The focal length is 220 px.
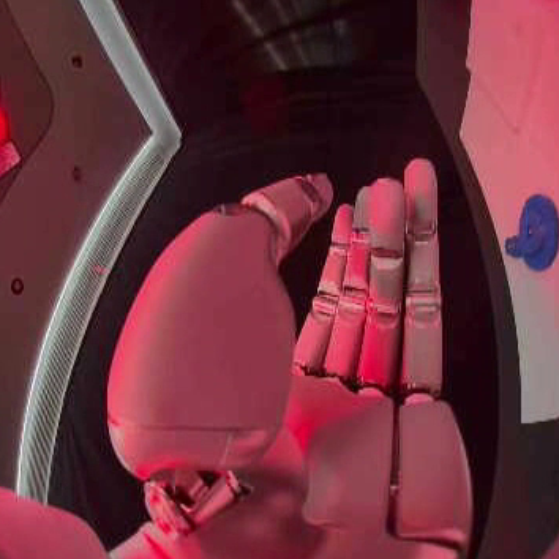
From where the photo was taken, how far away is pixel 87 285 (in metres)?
1.099

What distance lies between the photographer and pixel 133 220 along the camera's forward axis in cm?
127.5

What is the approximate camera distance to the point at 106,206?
3.839ft

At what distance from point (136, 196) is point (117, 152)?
1.061ft

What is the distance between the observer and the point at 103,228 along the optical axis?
115.3 cm

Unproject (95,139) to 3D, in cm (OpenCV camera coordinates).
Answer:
(-131.0, -74.6, 104.2)

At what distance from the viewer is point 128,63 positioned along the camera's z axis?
1.074 m

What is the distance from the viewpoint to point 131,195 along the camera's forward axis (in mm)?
1263

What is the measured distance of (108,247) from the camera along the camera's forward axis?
1184 mm

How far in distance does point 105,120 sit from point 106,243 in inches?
28.70

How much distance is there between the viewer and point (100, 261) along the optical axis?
1.153 m

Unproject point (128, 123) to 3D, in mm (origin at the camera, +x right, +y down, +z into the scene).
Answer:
(-1153, -908, 1204)

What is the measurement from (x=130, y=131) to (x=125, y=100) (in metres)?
0.217

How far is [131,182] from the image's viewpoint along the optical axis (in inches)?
49.39

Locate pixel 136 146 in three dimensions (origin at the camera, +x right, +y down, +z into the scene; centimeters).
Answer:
(-109.3, -78.1, 128.0)
